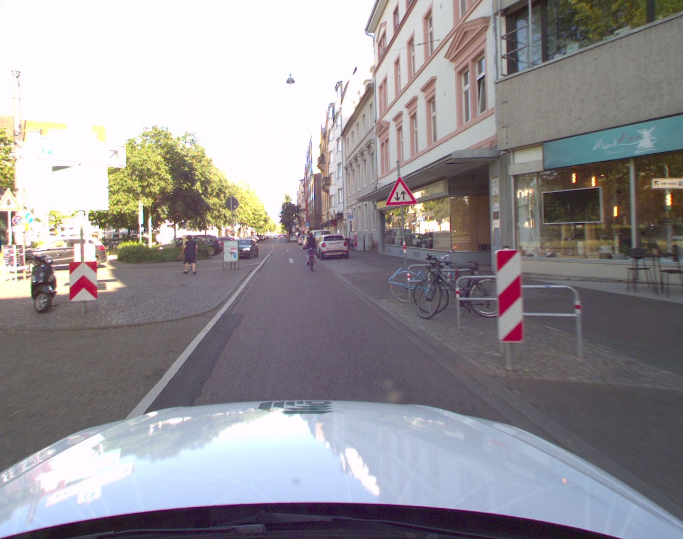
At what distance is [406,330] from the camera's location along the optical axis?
7596mm

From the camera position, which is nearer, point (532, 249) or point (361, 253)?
point (532, 249)

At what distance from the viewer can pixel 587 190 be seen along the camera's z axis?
11826 mm

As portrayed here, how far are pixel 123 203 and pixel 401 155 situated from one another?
18131 mm

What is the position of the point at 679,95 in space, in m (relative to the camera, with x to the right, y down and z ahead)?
(6.75, -3.52, 9.67)

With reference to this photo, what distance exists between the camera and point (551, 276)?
12587mm

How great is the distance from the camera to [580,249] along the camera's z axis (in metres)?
12.1

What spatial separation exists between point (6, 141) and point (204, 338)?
36.7 metres

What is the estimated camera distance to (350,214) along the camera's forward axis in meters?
42.8

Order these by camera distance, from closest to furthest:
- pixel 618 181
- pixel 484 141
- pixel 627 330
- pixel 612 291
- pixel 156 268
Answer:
pixel 627 330, pixel 612 291, pixel 618 181, pixel 484 141, pixel 156 268

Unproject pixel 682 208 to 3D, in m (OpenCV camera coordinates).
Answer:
(9.53, -1.79, 13.85)

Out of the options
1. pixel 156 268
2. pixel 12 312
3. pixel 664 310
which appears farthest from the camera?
pixel 156 268

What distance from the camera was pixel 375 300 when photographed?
10.9m

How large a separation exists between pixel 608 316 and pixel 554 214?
5.39m

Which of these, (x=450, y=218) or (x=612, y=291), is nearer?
(x=612, y=291)

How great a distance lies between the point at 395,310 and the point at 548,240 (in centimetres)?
633

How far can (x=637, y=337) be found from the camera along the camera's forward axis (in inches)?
255

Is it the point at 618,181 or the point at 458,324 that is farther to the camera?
the point at 618,181

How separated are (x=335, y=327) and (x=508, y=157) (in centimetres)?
875

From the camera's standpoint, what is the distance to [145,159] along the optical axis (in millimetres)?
27282

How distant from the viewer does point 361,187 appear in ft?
124

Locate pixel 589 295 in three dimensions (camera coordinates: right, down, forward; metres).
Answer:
(4.85, 0.48, 9.65)

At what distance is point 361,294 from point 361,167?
27.3m
